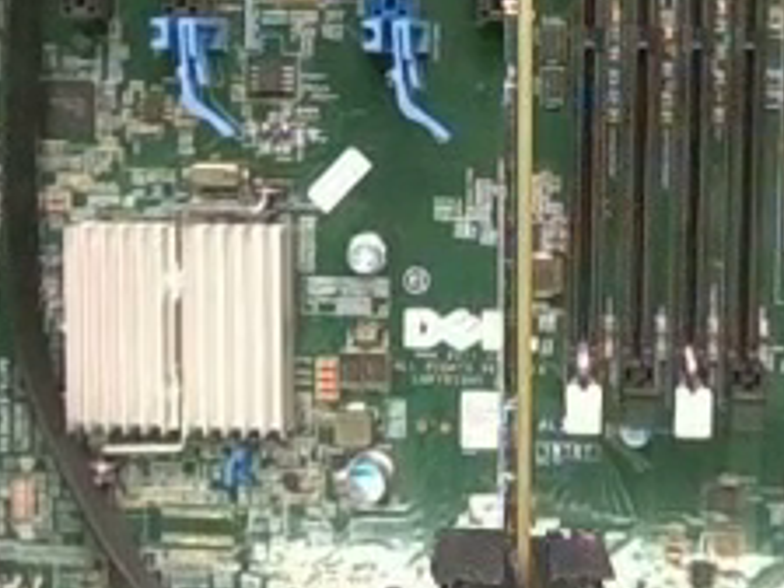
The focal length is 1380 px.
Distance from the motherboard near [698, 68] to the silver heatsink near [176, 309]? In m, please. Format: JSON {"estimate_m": 0.113}
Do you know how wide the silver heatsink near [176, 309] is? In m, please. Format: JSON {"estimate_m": 0.045}
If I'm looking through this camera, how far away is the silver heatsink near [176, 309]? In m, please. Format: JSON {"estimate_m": 0.273}
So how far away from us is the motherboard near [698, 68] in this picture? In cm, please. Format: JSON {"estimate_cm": 26.6}
